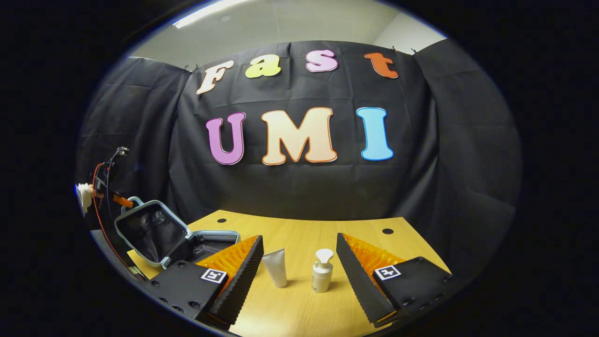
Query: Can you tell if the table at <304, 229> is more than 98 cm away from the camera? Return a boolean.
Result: False
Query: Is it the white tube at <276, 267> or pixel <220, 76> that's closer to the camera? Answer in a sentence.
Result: For the white tube at <276, 267> versus pixel <220, 76>, closer to the camera is the white tube at <276, 267>.
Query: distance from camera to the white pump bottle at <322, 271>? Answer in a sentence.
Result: The distance between the lens and the white pump bottle at <322, 271> is 24.5 cm.
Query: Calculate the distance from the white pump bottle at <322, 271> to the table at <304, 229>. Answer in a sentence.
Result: The real-world distance between the white pump bottle at <322, 271> and the table at <304, 229> is approximately 42.5 cm.
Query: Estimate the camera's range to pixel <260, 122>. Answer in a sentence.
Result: From the viewpoint of this photo, pixel <260, 122> is 76.1 cm away.
